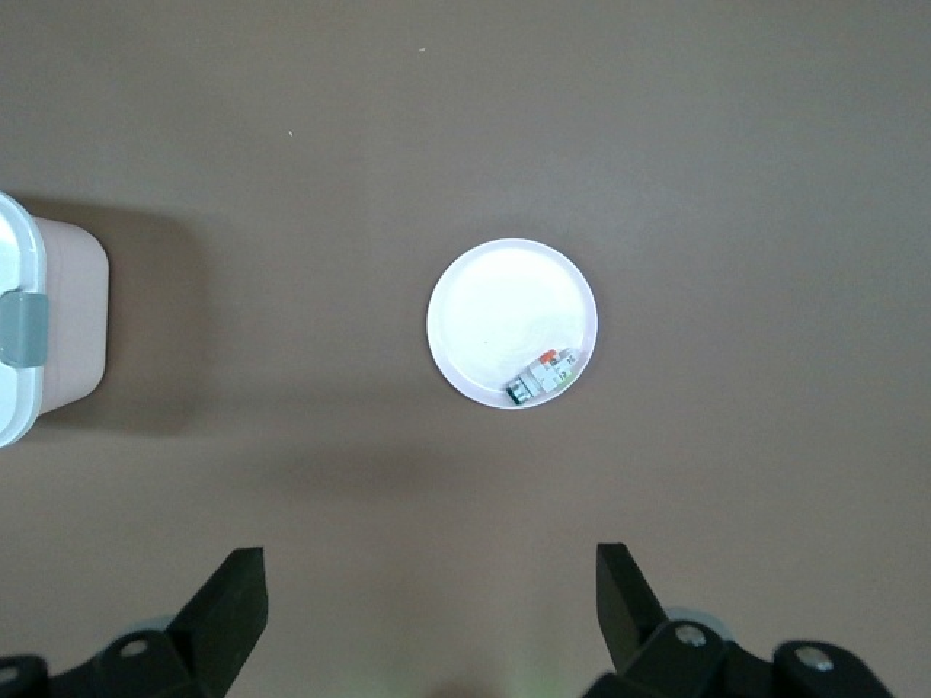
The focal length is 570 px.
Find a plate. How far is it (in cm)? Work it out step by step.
Pixel: (512, 301)
Endpoints: (426, 323), (597, 323)
Size in pixels = 597 - 426 = 171 px
Actual size ≈ 18.5 cm
Distance = focal length * actual size / size in pixels = 570 * 18.5 / 171 = 61.7 cm
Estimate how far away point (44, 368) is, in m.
0.514
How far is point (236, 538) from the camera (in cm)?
65.9
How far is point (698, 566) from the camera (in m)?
0.650
